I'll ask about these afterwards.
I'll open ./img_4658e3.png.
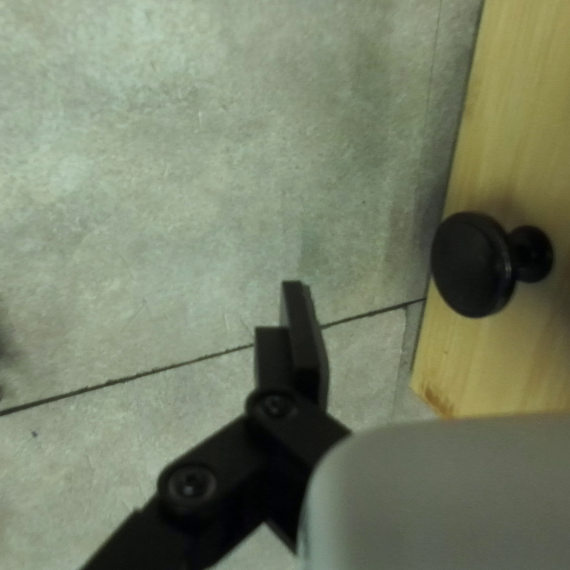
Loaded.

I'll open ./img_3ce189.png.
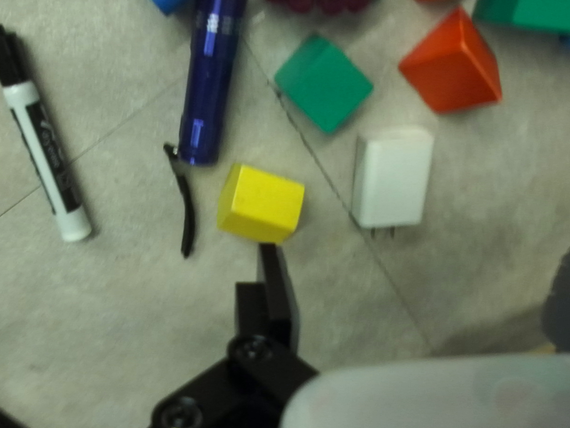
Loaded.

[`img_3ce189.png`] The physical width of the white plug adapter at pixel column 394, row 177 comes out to 43 mm.
